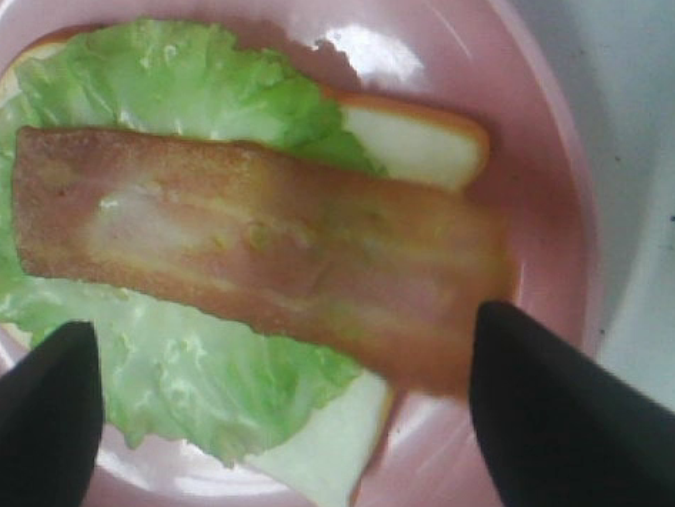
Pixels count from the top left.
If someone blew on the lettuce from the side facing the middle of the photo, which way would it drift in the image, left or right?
Left.
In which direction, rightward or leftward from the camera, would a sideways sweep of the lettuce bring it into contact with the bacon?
Rightward.
